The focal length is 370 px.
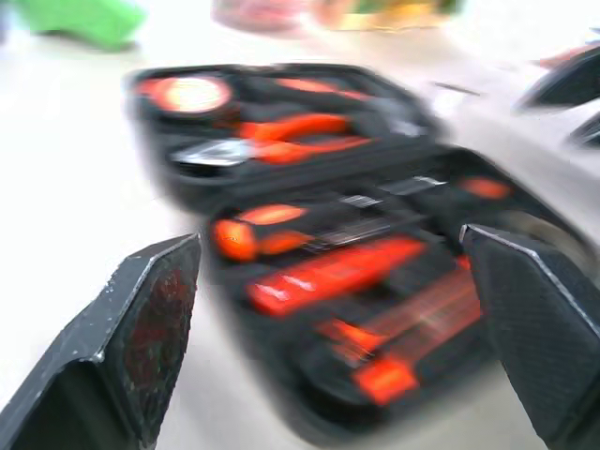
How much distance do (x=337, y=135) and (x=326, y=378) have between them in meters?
0.19

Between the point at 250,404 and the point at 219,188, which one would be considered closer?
the point at 250,404

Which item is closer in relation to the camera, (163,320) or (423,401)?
(163,320)

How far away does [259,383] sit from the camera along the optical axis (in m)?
0.15

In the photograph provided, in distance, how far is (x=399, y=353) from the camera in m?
0.16

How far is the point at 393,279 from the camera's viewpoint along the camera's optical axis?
198 millimetres

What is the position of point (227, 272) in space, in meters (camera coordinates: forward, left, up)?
(0.177, 0.035, -0.022)

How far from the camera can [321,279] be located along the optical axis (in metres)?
0.18

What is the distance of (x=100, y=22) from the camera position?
321mm

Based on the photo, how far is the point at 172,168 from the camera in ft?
0.72

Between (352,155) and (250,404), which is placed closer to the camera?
(250,404)

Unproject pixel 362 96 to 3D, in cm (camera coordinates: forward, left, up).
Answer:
(32.7, -5.5, 11.5)

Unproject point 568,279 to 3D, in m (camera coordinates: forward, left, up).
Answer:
(0.065, -0.048, -0.010)

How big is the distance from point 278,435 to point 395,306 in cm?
8.3

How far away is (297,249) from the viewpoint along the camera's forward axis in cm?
19.5

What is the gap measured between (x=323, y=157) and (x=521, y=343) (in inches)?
7.37

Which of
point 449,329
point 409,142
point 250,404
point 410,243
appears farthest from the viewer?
point 409,142

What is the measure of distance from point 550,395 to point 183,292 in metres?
0.08

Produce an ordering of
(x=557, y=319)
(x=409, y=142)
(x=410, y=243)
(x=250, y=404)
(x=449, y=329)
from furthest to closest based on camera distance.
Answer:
(x=409, y=142), (x=410, y=243), (x=449, y=329), (x=250, y=404), (x=557, y=319)

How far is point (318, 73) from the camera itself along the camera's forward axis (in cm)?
33.2

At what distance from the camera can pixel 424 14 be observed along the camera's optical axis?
0.59m

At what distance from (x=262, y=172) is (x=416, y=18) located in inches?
20.35

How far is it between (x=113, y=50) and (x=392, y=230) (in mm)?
304
